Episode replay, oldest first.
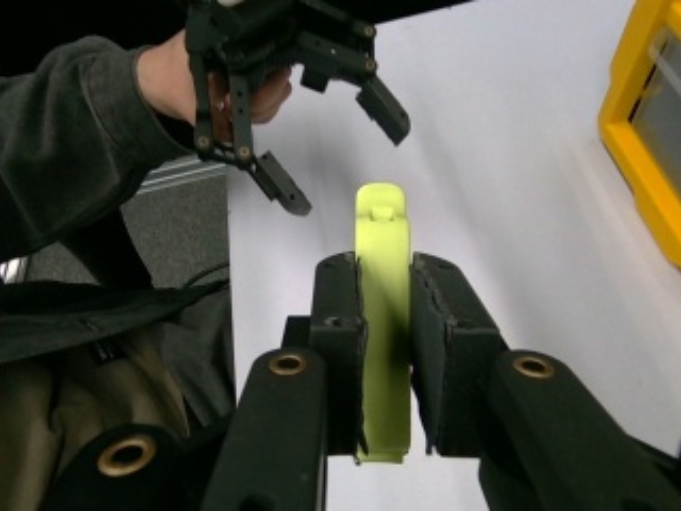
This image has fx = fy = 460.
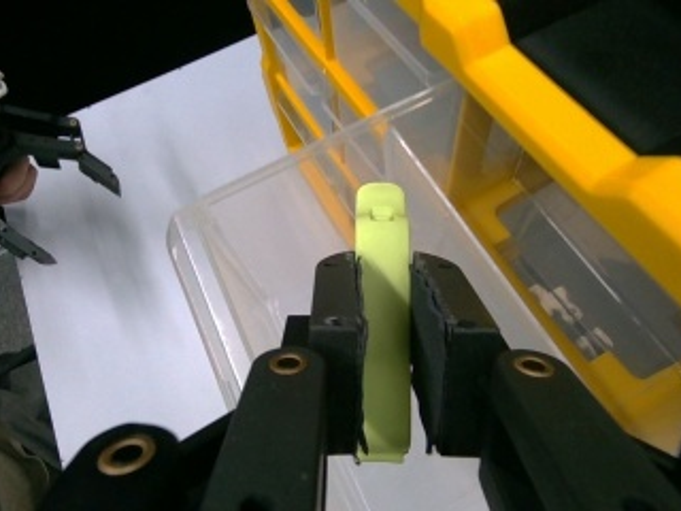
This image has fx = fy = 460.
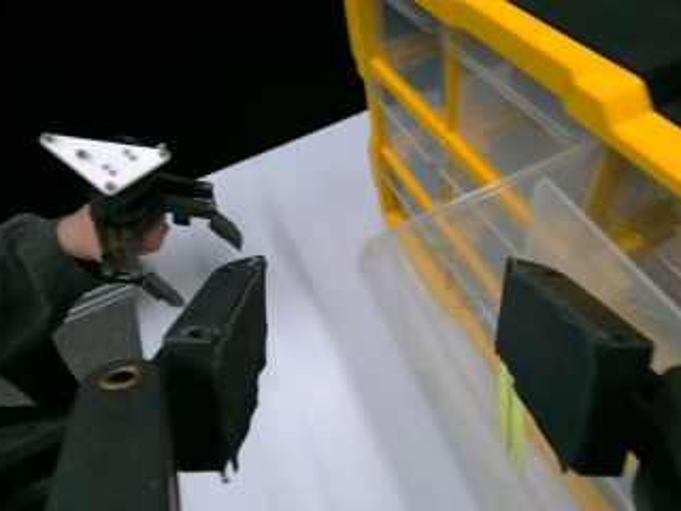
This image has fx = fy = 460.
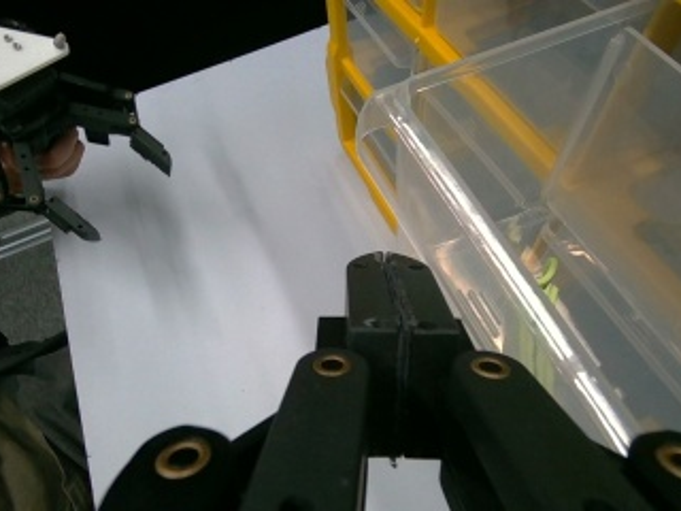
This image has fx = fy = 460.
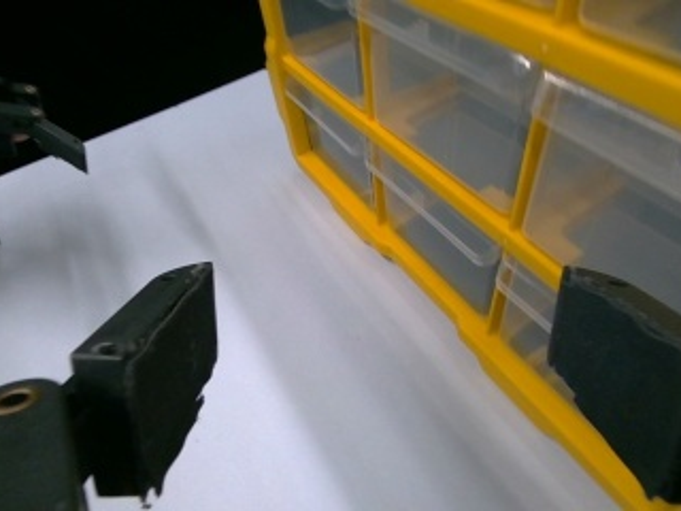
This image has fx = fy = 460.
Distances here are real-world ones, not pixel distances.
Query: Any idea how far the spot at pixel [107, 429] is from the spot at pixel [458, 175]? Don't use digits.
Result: Twenty-one centimetres.
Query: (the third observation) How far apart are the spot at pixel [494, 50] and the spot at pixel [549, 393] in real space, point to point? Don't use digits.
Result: Eighteen centimetres.
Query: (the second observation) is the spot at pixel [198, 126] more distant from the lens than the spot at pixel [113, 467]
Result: Yes.
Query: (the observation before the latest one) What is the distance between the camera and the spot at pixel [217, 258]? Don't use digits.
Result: Forty-four centimetres.
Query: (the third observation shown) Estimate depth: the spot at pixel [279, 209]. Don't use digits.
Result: Sixty-one centimetres.
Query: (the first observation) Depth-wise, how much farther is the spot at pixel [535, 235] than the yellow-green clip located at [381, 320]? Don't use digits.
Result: Twenty-five centimetres.
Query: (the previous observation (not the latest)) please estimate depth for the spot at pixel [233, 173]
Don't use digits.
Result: Fifty centimetres.
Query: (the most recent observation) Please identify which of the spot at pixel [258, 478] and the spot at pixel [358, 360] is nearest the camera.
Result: The spot at pixel [258, 478].
